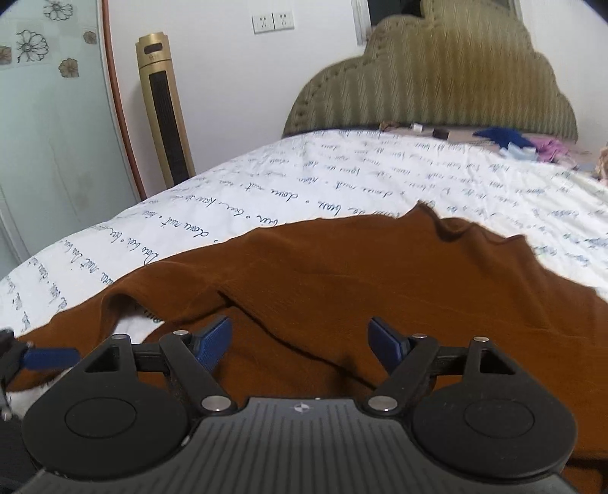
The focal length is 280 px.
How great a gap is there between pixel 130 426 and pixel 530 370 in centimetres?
22.8

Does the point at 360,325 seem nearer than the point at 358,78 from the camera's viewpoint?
Yes

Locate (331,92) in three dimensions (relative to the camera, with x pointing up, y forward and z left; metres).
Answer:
(0.680, 1.039, -0.126)

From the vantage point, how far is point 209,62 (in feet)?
3.10

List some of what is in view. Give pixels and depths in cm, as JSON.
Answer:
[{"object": "gold tower fan", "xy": [162, 111], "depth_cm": 84.2}, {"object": "padded olive headboard", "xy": [437, 76], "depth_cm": 100.6}, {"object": "quilt", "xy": [341, 183], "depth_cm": 44.7}]

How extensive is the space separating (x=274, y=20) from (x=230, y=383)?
1283 mm

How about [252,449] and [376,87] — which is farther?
[376,87]

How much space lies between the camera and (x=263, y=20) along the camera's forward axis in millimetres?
874

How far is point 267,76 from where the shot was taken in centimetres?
101.5

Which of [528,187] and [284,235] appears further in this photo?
[528,187]

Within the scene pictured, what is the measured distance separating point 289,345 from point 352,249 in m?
0.13

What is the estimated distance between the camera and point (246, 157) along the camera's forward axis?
710mm

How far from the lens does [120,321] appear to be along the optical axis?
238mm

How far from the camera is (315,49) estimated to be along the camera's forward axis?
3.189 ft

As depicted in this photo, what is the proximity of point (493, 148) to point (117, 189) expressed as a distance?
151.4cm

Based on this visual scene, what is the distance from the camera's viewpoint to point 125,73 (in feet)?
2.91

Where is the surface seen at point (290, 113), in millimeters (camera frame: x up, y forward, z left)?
(600, 1098, 44)

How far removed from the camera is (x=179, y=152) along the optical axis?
0.94 metres
